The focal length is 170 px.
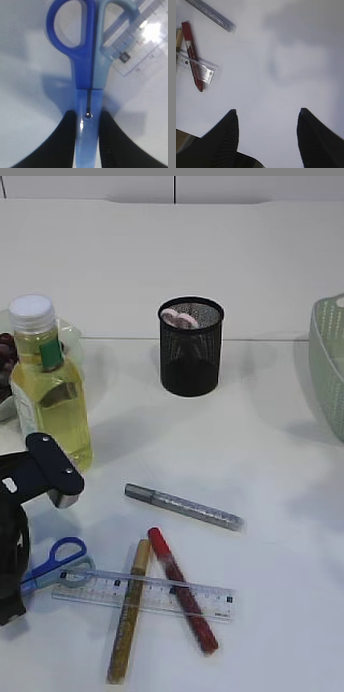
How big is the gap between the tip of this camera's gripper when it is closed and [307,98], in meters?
0.191

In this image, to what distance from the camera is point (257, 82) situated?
31.3 centimetres

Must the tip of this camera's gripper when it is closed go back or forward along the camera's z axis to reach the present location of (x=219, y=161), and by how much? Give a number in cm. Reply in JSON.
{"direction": "back", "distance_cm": 4.2}

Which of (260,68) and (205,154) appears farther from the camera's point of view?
(260,68)

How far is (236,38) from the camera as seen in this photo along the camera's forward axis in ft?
1.006

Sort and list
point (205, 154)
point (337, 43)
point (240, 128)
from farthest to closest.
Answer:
point (240, 128) > point (337, 43) > point (205, 154)

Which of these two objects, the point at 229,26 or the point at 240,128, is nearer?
the point at 229,26

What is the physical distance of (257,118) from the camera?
0.327 m

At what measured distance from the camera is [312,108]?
0.976ft

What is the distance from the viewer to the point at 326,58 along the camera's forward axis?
276mm

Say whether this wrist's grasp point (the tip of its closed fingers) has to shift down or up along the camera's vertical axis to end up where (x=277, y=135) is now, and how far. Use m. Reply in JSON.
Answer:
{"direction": "down", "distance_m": 0.075}

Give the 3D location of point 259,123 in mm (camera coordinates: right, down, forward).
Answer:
(-1, 74, 327)

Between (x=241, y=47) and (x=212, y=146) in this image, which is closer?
(x=212, y=146)

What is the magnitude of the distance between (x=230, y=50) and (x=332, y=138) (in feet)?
0.866

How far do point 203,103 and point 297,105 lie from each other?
0.183m

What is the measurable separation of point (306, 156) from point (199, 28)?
0.297m

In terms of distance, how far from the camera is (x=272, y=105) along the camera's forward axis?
0.315m

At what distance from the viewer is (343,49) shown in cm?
26.8

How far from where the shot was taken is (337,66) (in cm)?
27.5

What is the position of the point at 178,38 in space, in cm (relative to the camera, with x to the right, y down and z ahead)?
(-14.9, -8.4, 32.1)

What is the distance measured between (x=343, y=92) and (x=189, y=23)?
29.5 cm

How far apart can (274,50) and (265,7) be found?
73 millimetres

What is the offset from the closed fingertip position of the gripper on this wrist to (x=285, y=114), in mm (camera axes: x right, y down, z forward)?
(41, 35, 190)

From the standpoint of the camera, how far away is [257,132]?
1.087ft

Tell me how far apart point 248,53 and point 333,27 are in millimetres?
148

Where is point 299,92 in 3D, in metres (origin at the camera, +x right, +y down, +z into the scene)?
(0.069, 0.014, 0.298)

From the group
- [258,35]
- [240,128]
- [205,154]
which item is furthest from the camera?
[240,128]
